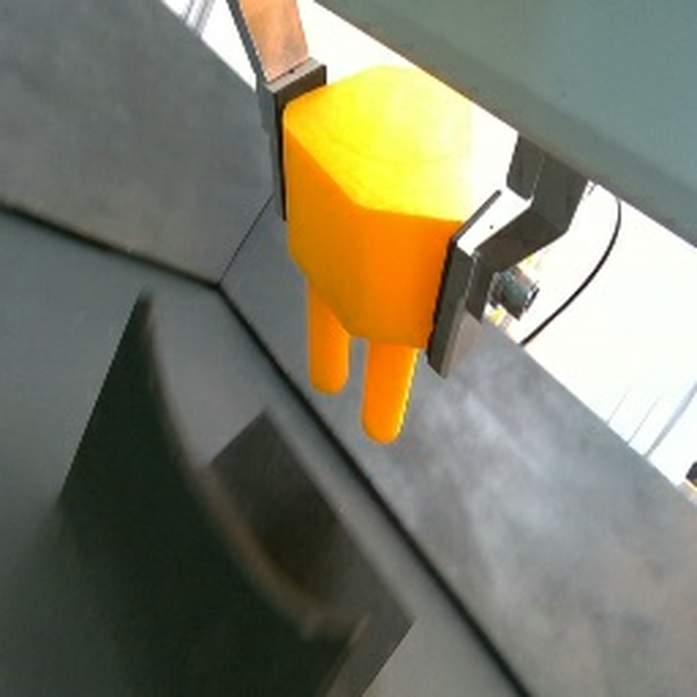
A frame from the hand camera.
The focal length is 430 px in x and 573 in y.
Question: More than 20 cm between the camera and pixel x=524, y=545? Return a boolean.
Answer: true

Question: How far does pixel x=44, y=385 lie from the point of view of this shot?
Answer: Pixel x=44, y=385 sits about 21 cm away.

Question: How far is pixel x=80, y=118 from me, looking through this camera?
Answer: Looks like 34 cm.

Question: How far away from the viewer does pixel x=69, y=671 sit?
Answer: It's roughly 13 cm from the lens.

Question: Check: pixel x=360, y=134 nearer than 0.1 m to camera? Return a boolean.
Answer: false

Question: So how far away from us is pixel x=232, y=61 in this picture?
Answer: Maybe 84 cm.

